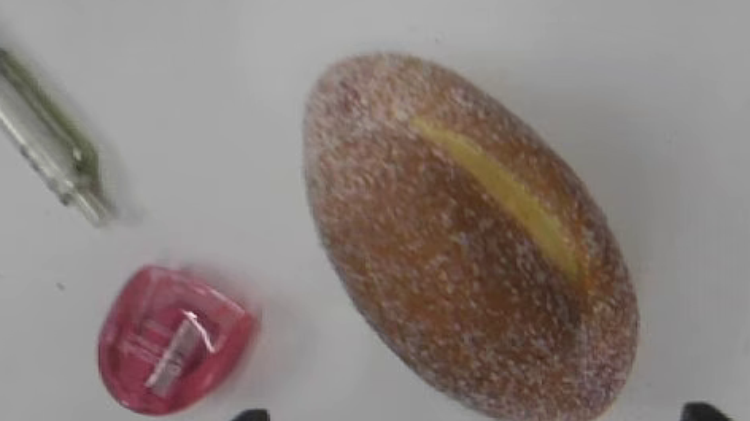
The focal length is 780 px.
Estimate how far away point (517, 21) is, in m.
0.227
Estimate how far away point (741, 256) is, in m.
0.232
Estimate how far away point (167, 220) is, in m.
0.238
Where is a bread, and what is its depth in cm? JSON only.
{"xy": [466, 240], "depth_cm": 17.2}
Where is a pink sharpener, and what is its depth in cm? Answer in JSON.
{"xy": [172, 340], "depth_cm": 22.4}
